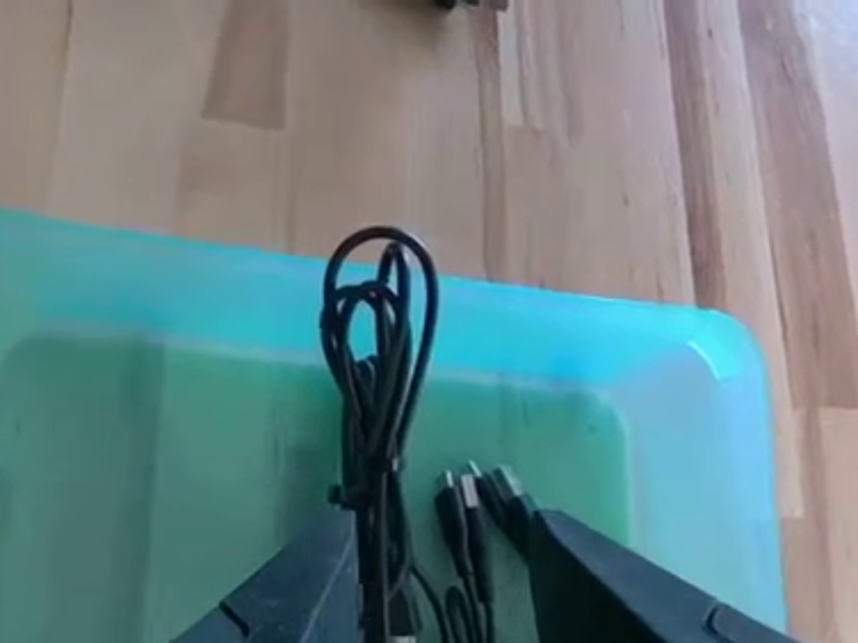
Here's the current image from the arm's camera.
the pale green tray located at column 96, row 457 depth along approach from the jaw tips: 5.0 inches.
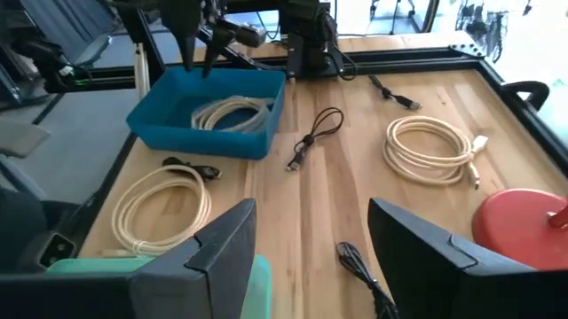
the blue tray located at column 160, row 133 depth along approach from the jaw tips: 14.5 inches.
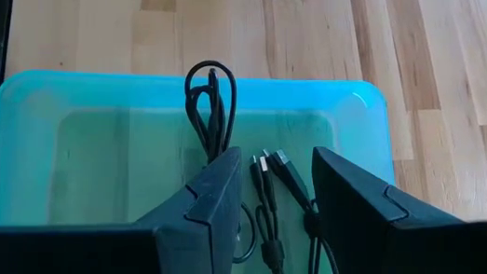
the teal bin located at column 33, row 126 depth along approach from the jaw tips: 3.7 inches.
